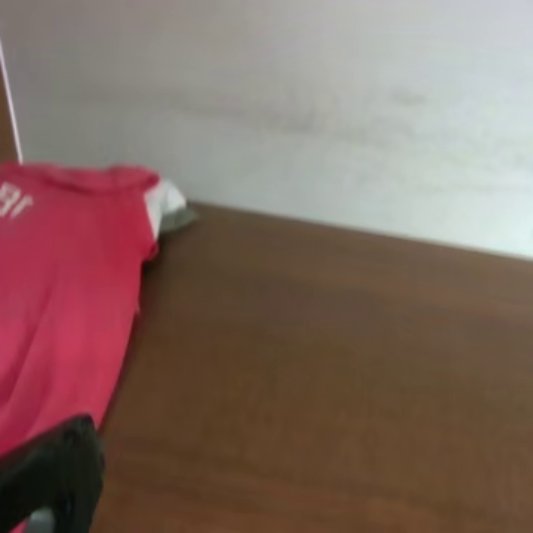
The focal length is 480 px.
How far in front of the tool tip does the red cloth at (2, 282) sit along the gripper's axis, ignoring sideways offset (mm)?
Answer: 251 mm along the approach axis.
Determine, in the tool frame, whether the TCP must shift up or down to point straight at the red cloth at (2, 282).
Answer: It's down in the gripper's frame.
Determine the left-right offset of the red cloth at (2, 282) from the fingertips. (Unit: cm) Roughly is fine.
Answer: 26 cm to the left, more or less.
